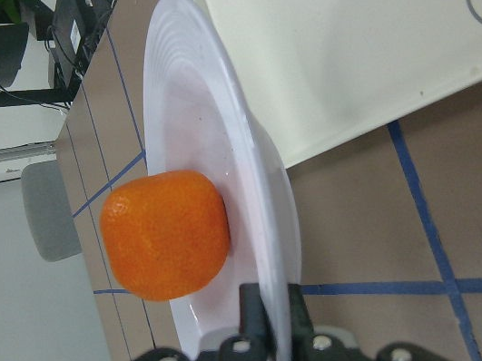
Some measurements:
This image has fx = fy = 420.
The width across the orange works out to 7.0 centimeters.
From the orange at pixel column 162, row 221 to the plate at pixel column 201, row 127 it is 5.9 centimeters.
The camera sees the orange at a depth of 23.2 centimeters.
